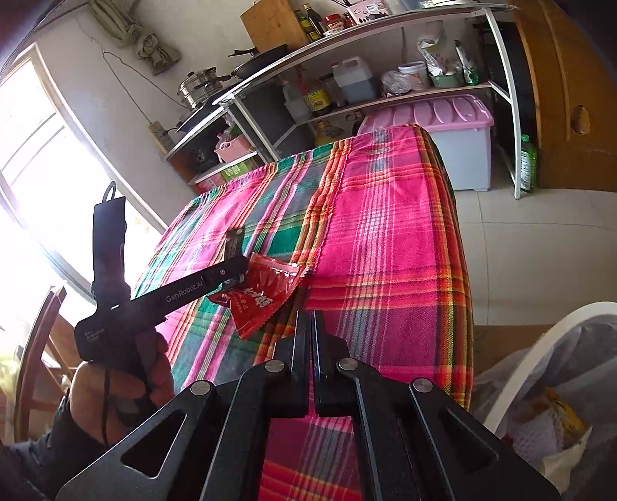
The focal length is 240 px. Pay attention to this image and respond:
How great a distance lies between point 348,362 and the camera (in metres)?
0.082

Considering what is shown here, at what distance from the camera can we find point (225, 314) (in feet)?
0.692

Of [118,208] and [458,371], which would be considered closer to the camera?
[458,371]

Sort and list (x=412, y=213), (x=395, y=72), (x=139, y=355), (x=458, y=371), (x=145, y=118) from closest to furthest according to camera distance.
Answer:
(x=458, y=371) → (x=139, y=355) → (x=412, y=213) → (x=395, y=72) → (x=145, y=118)

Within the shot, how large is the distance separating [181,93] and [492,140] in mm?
1587

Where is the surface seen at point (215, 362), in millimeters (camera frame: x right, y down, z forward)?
(-78, 88, 178)

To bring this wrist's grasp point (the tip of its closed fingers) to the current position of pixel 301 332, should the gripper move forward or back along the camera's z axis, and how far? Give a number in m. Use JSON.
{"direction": "back", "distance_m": 0.024}

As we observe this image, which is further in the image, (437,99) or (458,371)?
(437,99)

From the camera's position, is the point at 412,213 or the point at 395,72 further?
the point at 395,72

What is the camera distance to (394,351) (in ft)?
0.392

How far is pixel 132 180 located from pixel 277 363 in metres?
1.465

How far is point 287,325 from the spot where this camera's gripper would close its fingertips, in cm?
4.4

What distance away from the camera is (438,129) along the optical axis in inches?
23.80

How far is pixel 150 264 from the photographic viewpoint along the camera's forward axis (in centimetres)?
43.9

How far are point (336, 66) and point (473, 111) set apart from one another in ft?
1.947

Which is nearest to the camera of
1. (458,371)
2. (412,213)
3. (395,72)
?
(458,371)

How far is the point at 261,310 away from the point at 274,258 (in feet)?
0.217

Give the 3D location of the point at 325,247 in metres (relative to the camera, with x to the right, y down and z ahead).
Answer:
(0.016, -0.010, 0.200)

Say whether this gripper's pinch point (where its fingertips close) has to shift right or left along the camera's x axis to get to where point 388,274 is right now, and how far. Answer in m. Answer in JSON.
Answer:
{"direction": "right", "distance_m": 0.054}

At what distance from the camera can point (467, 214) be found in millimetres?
710

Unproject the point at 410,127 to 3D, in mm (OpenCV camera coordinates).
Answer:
(146, -185, 274)

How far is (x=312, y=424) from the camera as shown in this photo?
11.2 centimetres

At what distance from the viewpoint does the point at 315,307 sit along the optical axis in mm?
166

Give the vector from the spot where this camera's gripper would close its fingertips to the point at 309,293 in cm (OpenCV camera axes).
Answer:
(0.1, -1.1, 4.8)

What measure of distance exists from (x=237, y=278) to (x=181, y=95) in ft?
4.171

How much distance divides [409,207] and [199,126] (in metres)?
1.079

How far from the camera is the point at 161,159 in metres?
1.141
